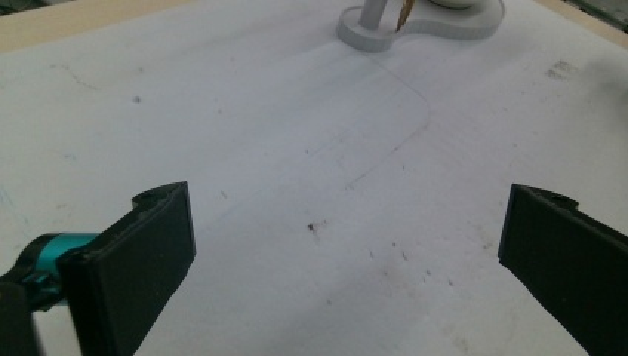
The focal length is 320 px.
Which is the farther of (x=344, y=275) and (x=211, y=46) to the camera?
(x=211, y=46)

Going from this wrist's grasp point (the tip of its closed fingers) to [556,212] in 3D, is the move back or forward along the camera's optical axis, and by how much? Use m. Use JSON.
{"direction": "back", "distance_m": 0.036}

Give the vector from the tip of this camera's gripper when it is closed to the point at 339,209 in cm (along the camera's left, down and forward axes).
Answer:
(-0.7, 1.3, 9.0)

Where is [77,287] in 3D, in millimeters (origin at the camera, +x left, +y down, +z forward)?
(40, 19, 54)

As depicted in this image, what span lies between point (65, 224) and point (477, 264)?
23.8 centimetres

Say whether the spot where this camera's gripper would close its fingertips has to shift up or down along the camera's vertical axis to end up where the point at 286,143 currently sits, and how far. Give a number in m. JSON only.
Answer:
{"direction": "up", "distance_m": 0.032}

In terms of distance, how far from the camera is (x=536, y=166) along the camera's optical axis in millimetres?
257

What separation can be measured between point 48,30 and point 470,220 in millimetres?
356

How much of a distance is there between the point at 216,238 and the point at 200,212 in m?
0.019

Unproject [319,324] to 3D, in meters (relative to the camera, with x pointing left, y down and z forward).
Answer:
(-0.002, 0.074, 0.164)

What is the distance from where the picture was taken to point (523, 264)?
0.087m

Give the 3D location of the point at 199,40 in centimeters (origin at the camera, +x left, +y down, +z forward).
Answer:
(9.9, -11.9, 27.7)

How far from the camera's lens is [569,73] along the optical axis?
0.356 metres

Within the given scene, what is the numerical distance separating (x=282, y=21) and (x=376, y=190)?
7.97 inches

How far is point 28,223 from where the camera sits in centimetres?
16.9

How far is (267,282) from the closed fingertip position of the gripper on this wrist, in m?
0.083

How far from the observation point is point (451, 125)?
10.50 inches

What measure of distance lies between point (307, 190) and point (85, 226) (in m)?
0.126

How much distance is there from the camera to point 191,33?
28.1cm

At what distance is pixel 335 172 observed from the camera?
0.720ft

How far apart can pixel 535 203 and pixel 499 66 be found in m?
0.315

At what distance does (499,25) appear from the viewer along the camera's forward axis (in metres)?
0.392

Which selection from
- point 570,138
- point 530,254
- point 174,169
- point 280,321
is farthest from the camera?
point 570,138

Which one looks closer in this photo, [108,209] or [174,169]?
[108,209]

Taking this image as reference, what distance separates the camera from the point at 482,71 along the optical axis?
324 mm

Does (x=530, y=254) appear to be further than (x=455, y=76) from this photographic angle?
No

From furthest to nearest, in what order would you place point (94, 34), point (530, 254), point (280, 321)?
point (94, 34) > point (280, 321) > point (530, 254)
